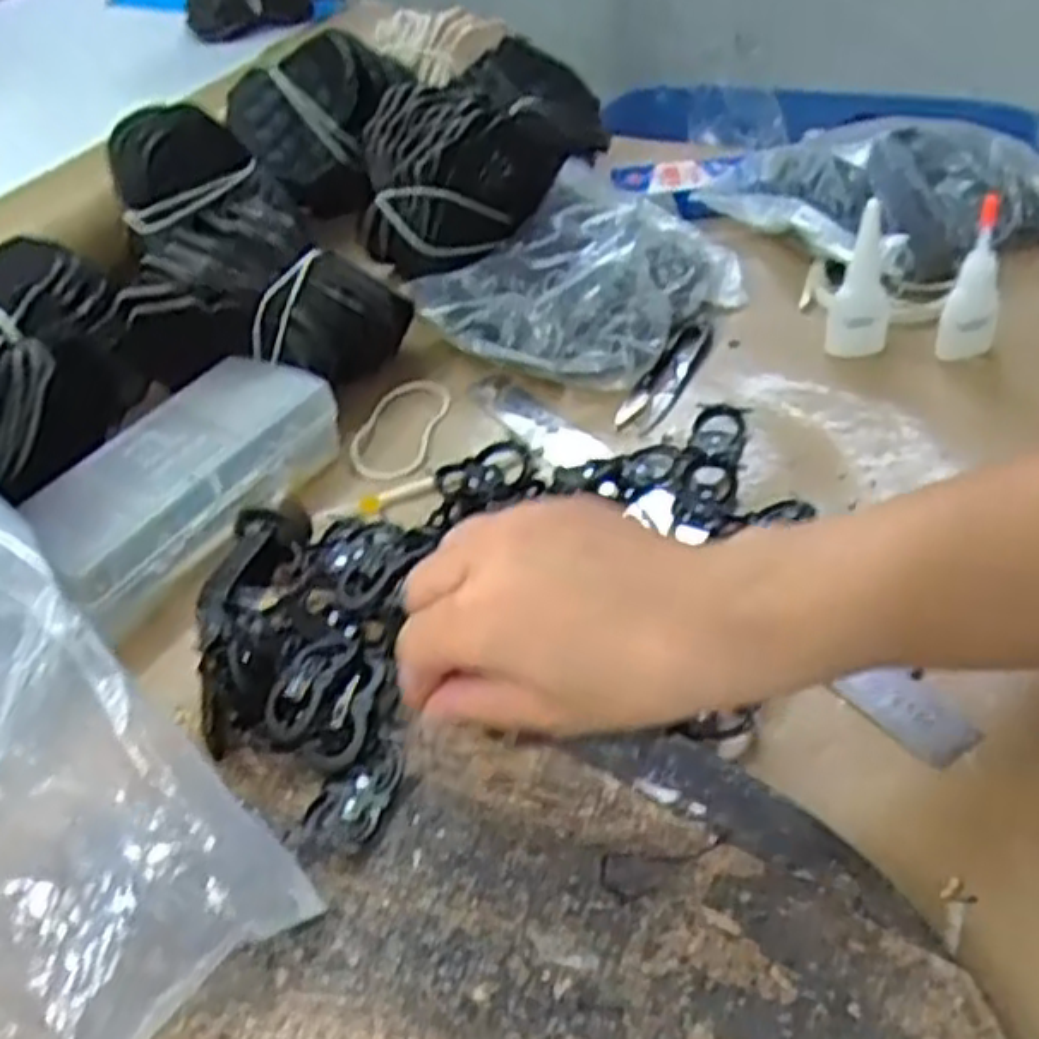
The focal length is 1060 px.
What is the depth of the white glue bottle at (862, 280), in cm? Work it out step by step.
Edge pixels: (870, 198), (860, 358)
Real size ≈ 8.5 cm
Size in pixels = √((870 - 860)² + (358 - 198)²) = 160 px
Depth = focal length · real size / size in pixels = 1060 · 8.5 / 160 = 56.3 cm
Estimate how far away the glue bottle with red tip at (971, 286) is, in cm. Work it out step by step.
Edge pixels: (991, 191), (960, 360)
Real size ≈ 8.9 cm
Size in pixels = √((991 - 960)² + (360 - 191)²) = 172 px
Depth = focal length · real size / size in pixels = 1060 · 8.9 / 172 = 54.8 cm
